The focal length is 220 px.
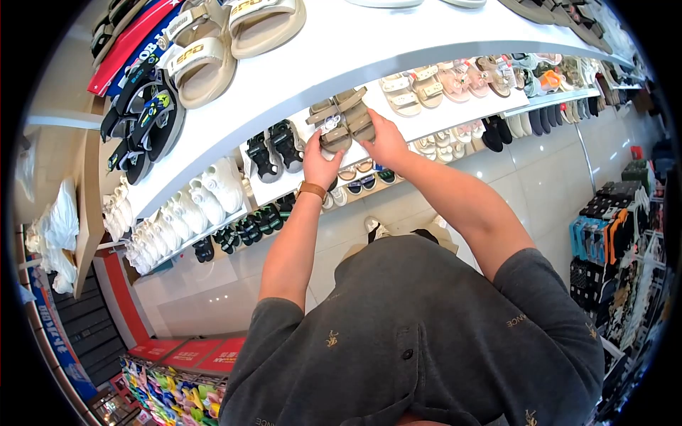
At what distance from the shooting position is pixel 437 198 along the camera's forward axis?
0.35 m

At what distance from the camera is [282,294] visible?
0.34 meters

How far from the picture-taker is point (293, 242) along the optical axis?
39.1 centimetres

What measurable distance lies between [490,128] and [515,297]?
115.4 centimetres

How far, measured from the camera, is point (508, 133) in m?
0.95

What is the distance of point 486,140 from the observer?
1.01m

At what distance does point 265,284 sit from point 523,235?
411 millimetres

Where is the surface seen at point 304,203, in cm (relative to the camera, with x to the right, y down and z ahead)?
(-9.2, -2.7, 44.3)

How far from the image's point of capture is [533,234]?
4.503ft

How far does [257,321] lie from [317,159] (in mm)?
355

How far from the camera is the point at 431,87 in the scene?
48.1 centimetres

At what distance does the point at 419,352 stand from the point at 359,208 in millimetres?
1382

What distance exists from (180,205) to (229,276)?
1341 mm

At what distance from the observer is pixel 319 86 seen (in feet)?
0.54

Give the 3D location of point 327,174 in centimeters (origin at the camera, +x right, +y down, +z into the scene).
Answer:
(-4.9, -9.6, 48.2)

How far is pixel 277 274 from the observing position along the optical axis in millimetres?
360

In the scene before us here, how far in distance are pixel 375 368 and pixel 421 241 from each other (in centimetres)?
28.3

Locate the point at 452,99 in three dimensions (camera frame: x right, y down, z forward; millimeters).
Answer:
(301, -339, 514)
